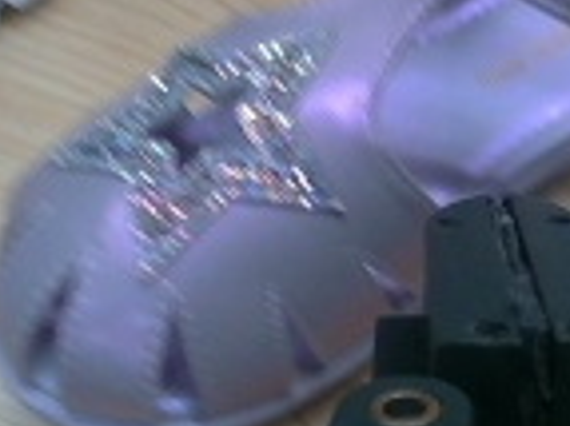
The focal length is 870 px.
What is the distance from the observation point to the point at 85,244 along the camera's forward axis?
0.151m

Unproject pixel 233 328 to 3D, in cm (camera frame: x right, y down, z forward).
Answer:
(-0.8, 1.9, 14.8)

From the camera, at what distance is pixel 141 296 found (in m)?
0.147

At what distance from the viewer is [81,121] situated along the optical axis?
8.47 inches

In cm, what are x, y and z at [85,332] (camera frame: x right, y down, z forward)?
(-3.1, 1.9, 14.7)

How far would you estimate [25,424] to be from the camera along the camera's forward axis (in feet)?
0.558

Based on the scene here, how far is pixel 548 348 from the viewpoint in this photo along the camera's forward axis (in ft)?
0.250

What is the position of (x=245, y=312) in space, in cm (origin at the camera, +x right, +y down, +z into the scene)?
(-0.6, 1.7, 14.9)

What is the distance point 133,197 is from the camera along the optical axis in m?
0.153

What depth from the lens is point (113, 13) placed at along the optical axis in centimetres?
23.8

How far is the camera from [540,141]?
17.0 centimetres

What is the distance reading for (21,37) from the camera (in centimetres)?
23.5
